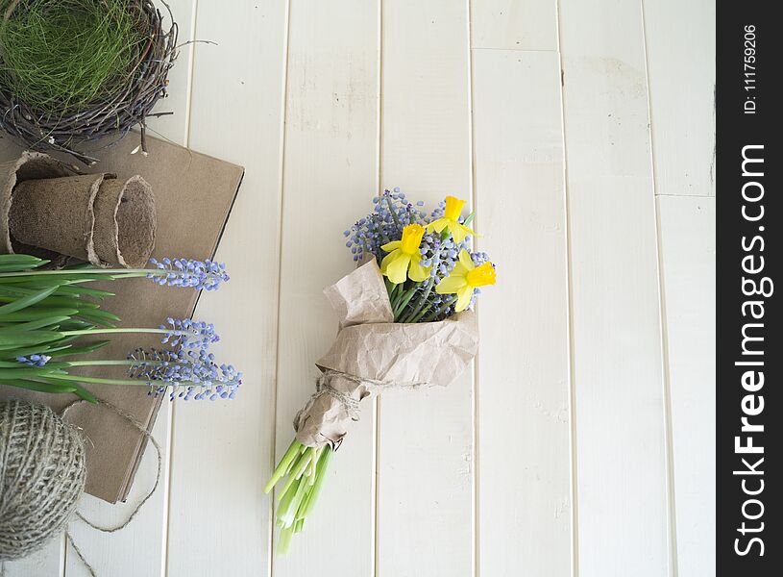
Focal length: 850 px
Between the crumpled paper wrap at pixel (379, 356) and the bouquet of flowers at pixel (385, 333), the one that would be longer end to end is the bouquet of flowers.
A grasp on the bouquet of flowers at pixel (385, 333) requires a jaw opening of about 10.1 cm.
The estimated length of the blue muscari flower at pixel (184, 374) is 7.4 cm.
